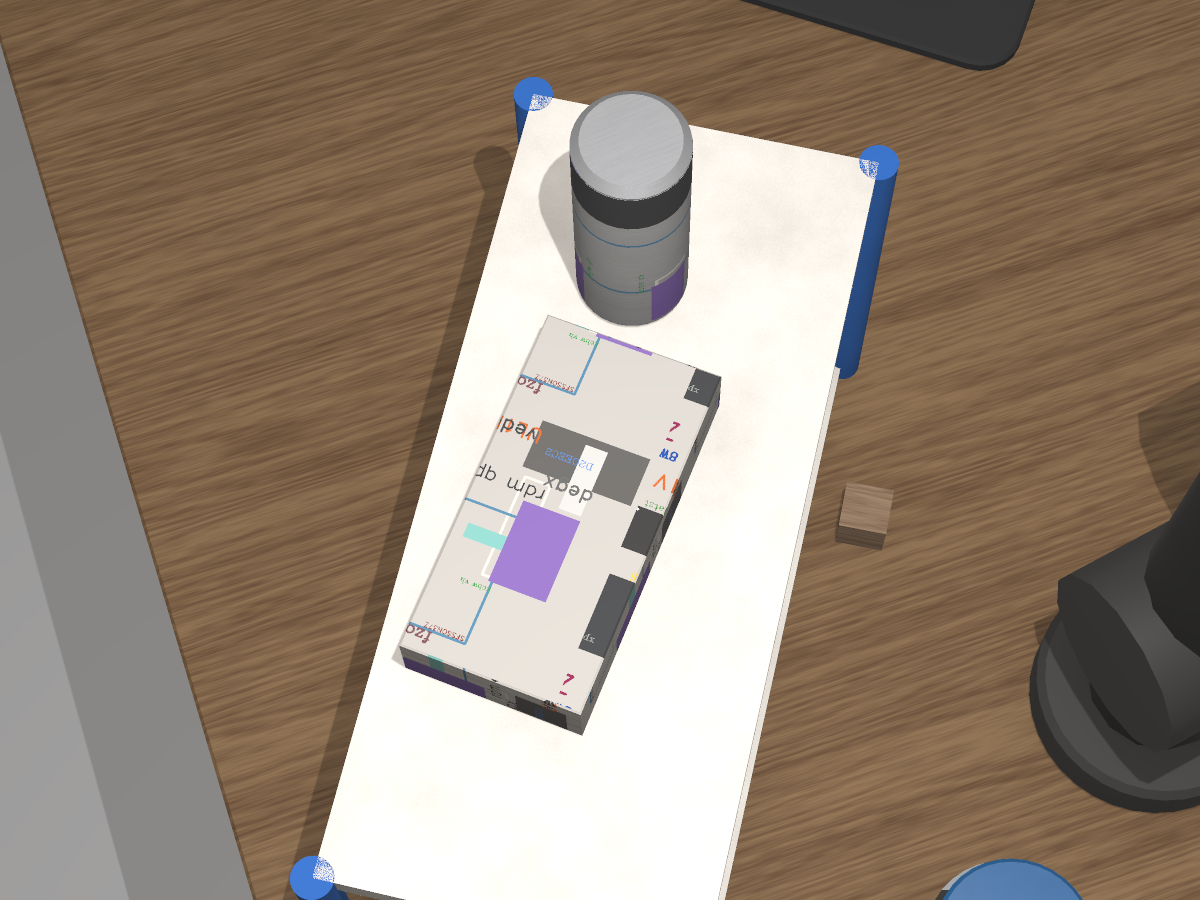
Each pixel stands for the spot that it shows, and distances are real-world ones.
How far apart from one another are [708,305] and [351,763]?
0.275 metres

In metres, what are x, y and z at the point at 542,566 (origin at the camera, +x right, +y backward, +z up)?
(-0.025, -1.077, -0.051)

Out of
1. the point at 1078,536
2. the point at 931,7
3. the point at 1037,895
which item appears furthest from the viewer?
the point at 931,7

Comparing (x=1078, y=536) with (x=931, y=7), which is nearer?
(x=1078, y=536)

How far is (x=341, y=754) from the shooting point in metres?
1.327

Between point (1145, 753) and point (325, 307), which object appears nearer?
point (1145, 753)

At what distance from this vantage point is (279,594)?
136.2cm

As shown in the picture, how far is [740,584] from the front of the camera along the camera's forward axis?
110.9 centimetres

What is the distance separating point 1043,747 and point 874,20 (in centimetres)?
45.8

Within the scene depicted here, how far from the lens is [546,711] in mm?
1068

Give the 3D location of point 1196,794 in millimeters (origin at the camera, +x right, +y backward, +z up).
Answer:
(312, -1279, -180)

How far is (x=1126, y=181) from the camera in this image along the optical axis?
1.452 meters

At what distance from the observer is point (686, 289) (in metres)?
1.165

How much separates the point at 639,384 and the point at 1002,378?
365 mm

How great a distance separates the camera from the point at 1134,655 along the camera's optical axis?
3.779ft

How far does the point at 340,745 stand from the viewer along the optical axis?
132.9cm

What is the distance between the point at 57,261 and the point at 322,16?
0.993 meters
